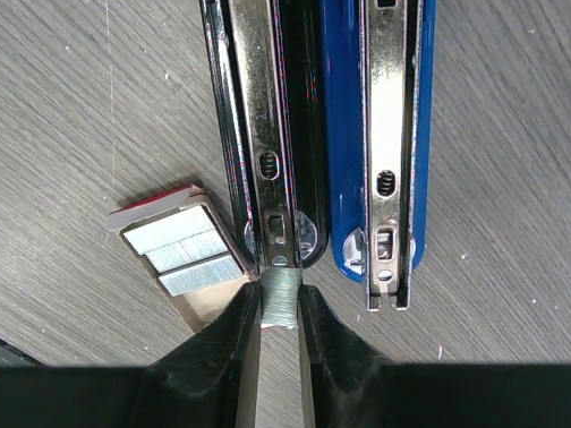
**Is the surface at <163, 256> at a shallower depth than the surface at <129, 74>? True or false?**
false

**What's the depth to the surface at <207, 42>? Reply in plain English.**
From the lens, the surface at <207, 42> is about 13.4 cm away.

**How far would I have to move to get from the surface at <158, 207> to the surface at <161, 95> in a straight line? Reply in plain English.**
Straight-line distance, the surface at <158, 207> to the surface at <161, 95>: 4.1 cm.

**How far is the surface at <161, 95> from where the picture was taken? Reply in plain English.**
Seen from the camera, the surface at <161, 95> lies at a depth of 15.6 cm.

**How far from the surface at <429, 319> is the surface at <462, 137>? Reply in plain English.**
Measured in 3D, the distance from the surface at <462, 137> to the surface at <429, 319> is 9.2 cm.

